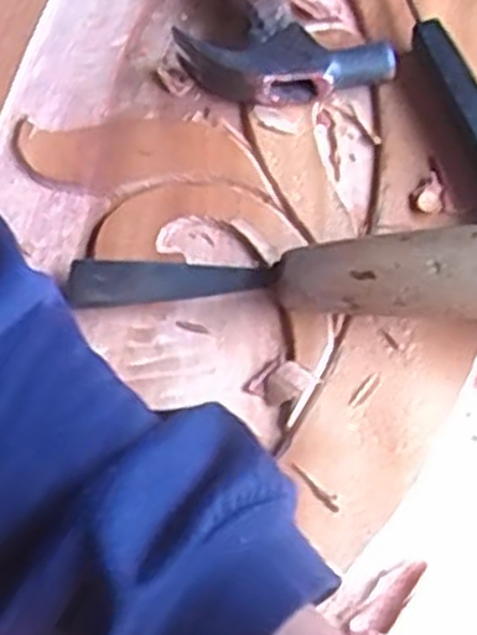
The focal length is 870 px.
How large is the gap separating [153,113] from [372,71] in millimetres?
117

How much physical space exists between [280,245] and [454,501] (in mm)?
140

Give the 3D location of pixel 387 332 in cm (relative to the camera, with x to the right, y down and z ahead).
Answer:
(6.4, 0.6, 36.9)

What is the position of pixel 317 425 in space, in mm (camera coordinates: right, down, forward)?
(32, 43, 352)

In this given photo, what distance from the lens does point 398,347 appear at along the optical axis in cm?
36.6

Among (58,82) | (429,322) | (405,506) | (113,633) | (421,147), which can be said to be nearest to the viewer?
(113,633)

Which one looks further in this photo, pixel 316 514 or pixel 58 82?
pixel 58 82

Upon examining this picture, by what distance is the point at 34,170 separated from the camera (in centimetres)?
44.5

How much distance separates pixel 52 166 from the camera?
44.5 centimetres

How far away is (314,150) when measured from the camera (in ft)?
1.408

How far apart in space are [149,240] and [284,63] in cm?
11.2

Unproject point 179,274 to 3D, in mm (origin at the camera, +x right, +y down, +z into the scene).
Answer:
(-26, -20, 387)

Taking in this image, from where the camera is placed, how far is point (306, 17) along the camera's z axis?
1.583ft

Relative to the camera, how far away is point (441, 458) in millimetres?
340

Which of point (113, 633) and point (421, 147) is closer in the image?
point (113, 633)

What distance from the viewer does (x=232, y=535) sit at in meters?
0.261

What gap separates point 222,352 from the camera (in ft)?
1.247

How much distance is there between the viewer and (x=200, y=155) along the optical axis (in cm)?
43.4

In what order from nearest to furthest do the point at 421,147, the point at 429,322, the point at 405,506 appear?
the point at 405,506, the point at 429,322, the point at 421,147

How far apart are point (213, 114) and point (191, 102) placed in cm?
1.7

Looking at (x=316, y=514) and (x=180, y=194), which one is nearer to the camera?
(x=316, y=514)

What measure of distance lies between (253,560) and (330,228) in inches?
7.36

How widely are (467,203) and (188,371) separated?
14.8cm
